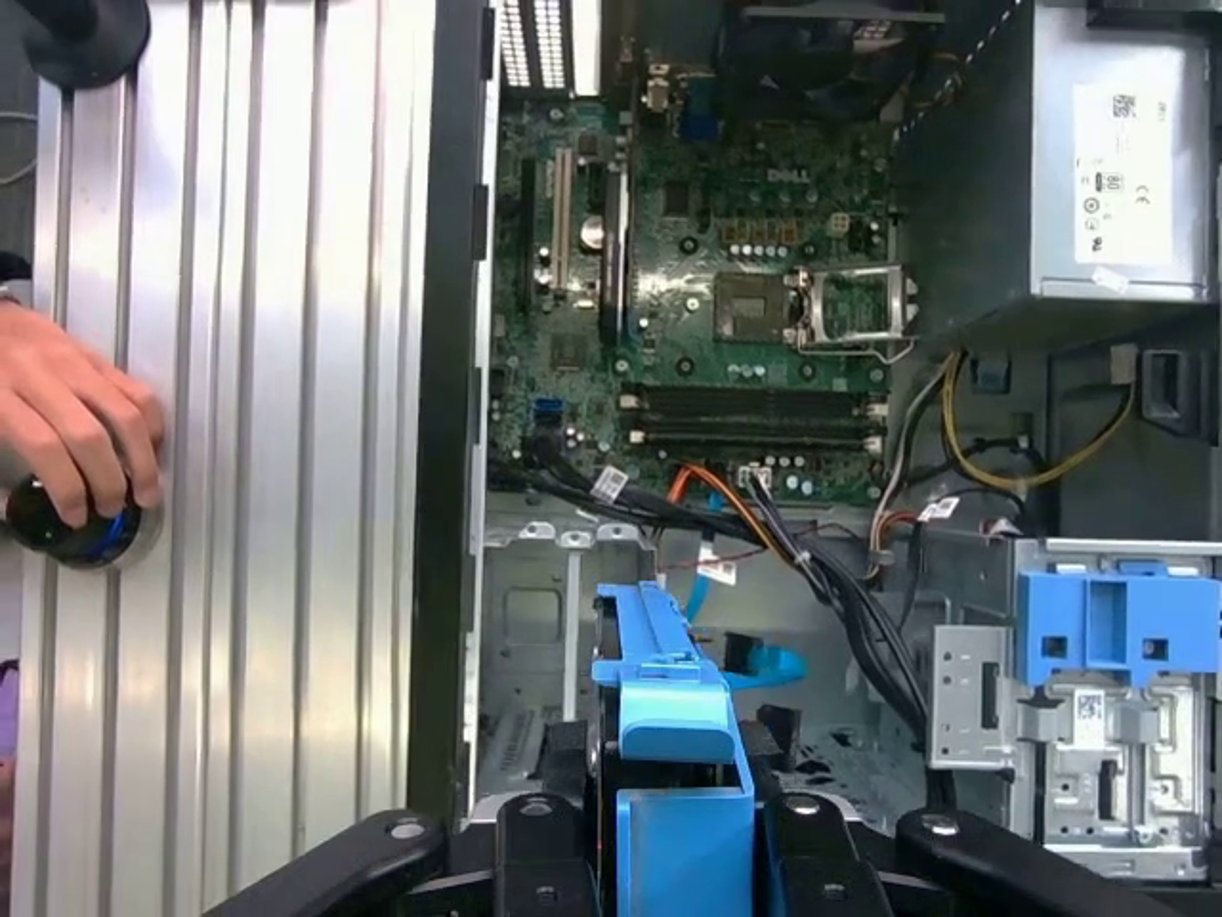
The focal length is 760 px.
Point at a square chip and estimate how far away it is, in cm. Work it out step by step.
Location: (749, 300)
Opposite edges: (715, 307), (787, 307)
Size in the image = 787 - 715 = 72 px
Physical size: about 4.4 cm
Depth = focal length * physical size / size in the image = 760 * 4.4 / 72 = 46.4 cm
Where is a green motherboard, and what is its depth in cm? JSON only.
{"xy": [663, 237], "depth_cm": 46.4}
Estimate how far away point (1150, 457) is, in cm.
36.7
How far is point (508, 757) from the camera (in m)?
0.373
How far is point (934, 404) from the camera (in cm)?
46.4
